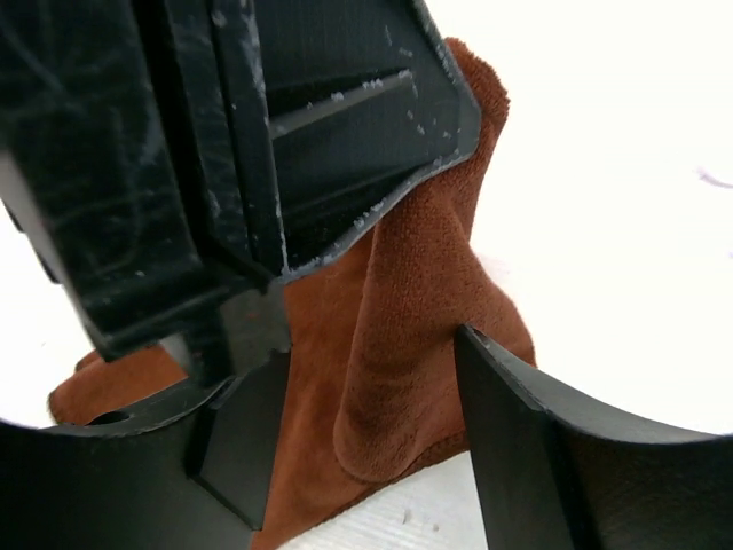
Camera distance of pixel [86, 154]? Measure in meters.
Roughly 0.035 m
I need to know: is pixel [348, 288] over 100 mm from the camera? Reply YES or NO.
YES
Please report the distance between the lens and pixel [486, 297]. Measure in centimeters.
Roughly 15.3 cm
